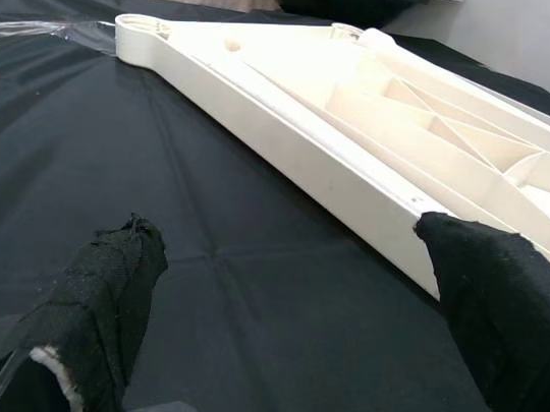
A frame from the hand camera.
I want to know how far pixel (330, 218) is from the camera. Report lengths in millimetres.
256
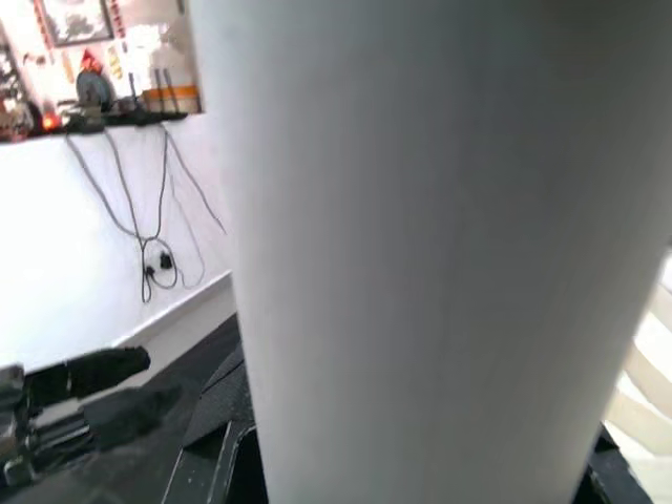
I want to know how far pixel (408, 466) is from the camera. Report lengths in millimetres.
57
